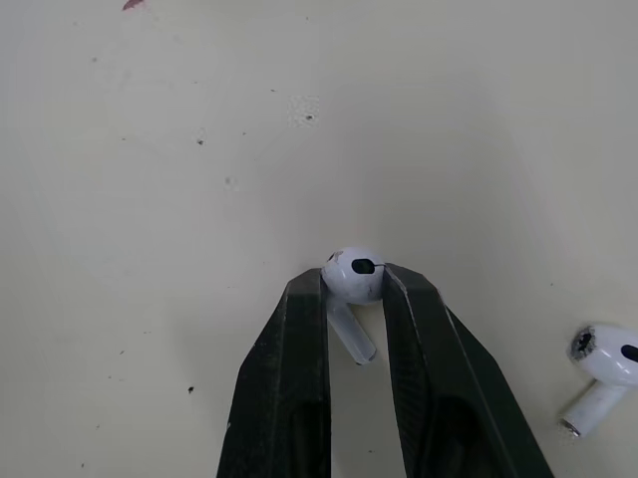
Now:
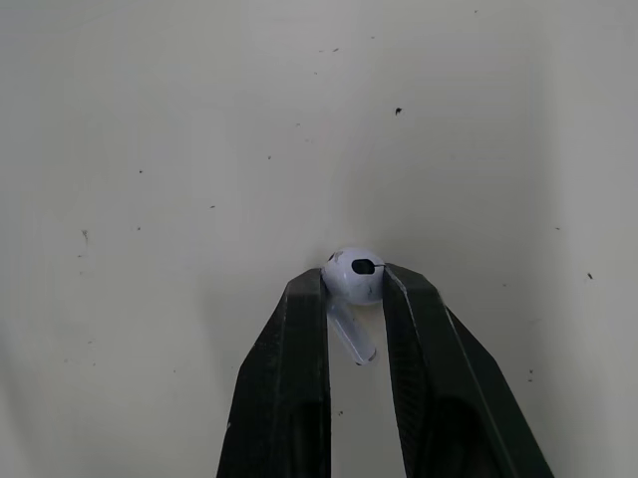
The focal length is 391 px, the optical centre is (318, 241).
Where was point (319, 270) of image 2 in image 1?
on the gripper
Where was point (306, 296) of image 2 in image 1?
on the gripper
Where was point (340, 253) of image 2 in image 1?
moved
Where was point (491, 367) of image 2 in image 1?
on the gripper
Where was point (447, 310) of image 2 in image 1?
on the gripper
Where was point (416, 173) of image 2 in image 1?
hidden
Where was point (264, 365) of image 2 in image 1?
on the gripper
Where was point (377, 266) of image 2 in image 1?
on the gripper
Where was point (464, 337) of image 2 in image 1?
on the gripper
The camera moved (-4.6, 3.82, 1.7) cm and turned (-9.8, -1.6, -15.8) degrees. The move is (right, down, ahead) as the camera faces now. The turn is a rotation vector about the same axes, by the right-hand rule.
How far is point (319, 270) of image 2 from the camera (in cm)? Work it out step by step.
Match in image 1: it moves with the camera, so can't triangulate
Depth ~ 9.5 cm
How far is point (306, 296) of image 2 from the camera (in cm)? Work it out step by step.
Match in image 1: it moves with the camera, so can't triangulate
Depth ~ 7.8 cm
